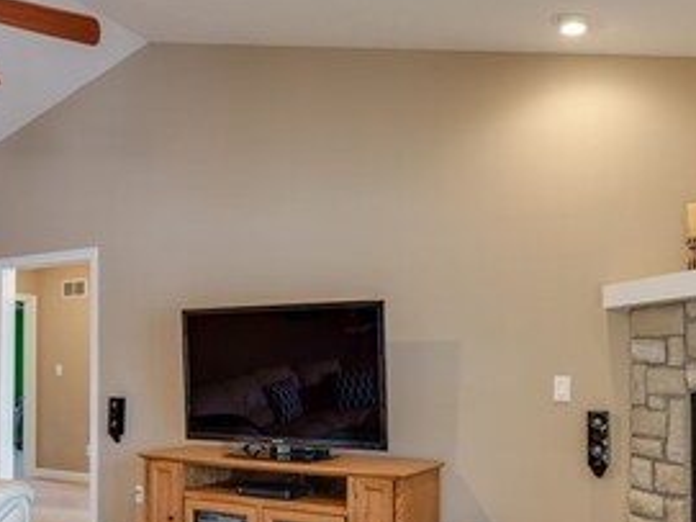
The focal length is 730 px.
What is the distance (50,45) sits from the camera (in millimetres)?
4745

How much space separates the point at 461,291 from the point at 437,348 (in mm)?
324

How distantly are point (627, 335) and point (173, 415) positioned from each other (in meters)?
2.79

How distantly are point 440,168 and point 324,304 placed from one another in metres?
0.99

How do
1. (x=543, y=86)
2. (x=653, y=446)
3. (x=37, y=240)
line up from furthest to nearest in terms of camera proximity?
(x=37, y=240) > (x=543, y=86) > (x=653, y=446)

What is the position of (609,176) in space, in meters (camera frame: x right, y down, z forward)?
(1.28, -0.39, 3.77)

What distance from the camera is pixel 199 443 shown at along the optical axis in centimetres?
447

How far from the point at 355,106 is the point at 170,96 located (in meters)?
1.34

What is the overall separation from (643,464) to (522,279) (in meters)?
1.07

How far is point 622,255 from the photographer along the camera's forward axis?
369cm

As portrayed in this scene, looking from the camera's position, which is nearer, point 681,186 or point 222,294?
point 681,186

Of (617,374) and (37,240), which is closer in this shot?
(617,374)

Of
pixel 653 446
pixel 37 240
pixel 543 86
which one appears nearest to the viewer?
pixel 653 446

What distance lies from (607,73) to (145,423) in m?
3.42

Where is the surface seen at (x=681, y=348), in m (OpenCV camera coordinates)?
(1.47, 0.41, 3.28)

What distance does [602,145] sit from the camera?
380cm

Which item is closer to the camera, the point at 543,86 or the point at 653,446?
the point at 653,446

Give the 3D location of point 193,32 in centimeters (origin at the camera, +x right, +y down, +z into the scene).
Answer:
(-92, -131, 452)

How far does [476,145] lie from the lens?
4.04 metres

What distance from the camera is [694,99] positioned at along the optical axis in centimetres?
371

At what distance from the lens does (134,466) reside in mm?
4754

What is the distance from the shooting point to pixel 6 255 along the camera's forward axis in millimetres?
5429

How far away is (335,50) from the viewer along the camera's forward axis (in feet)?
14.5
